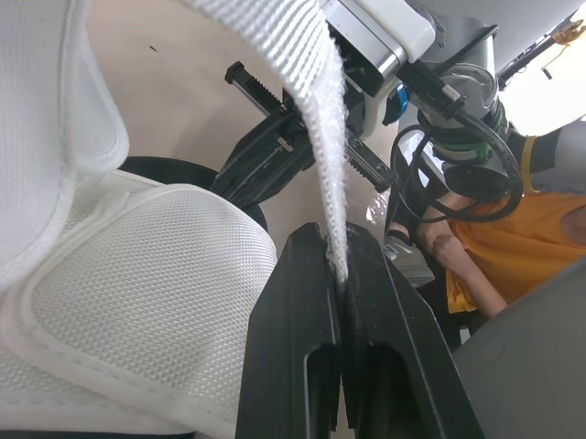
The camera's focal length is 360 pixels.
The depth of the surface at <164, 132> is 24.1 centimeters.
The depth of the surface at <203, 220> is 13.1 centimeters.
The depth of the surface at <376, 112> is 18.4 centimeters.
The depth of the surface at <352, 65> is 15.7 centimeters.
